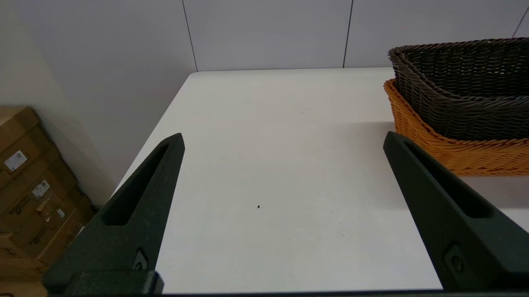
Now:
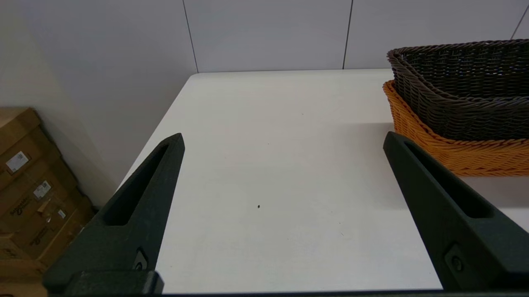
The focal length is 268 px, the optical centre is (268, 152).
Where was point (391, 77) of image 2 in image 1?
[393, 76]
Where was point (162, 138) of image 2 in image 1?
[162, 138]
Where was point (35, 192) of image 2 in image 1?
[34, 191]
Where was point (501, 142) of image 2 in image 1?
[504, 141]
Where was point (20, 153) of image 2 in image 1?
[18, 152]
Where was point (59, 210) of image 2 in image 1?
[58, 209]
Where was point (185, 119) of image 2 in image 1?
[185, 118]
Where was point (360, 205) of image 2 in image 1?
[360, 205]
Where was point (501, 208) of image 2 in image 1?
[502, 209]
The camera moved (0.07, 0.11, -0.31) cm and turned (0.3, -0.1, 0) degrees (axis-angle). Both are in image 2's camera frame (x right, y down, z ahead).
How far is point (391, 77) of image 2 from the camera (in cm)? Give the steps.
In image 1: (393, 76)
Lens distortion: small
Without the rotation = (393, 76) rotated by (-0.3, 0.1, 0) degrees = (393, 77)
Shift in x = 393 − 391 = 2 px, too small to triangulate
Depth by eye ≈ 67.0 cm
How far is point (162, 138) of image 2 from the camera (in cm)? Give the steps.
In image 1: (162, 138)
Lens distortion: small
Without the rotation = (162, 138) rotated by (-0.3, 0.1, 0) degrees = (163, 139)
Shift in x = 163 − 162 = 1 px, too small to triangulate
Depth by eye ≈ 50.4 cm
